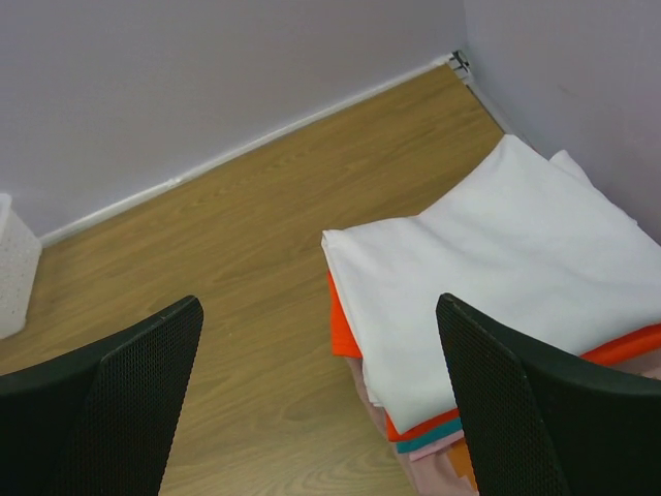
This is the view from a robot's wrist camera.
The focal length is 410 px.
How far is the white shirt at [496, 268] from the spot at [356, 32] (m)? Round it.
0.45
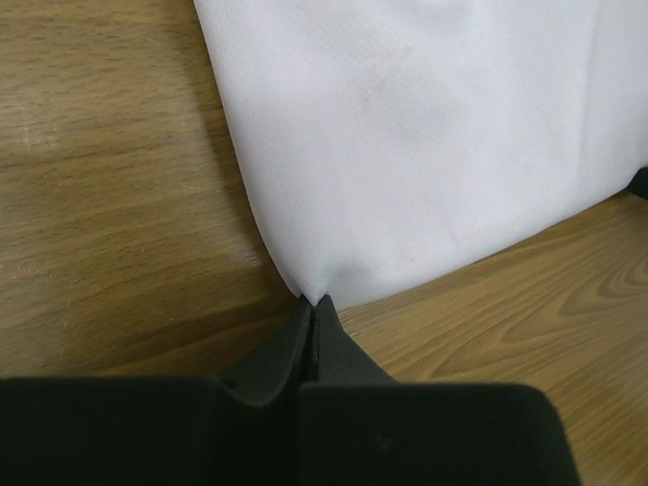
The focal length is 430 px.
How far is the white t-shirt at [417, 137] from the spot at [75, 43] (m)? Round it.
0.11
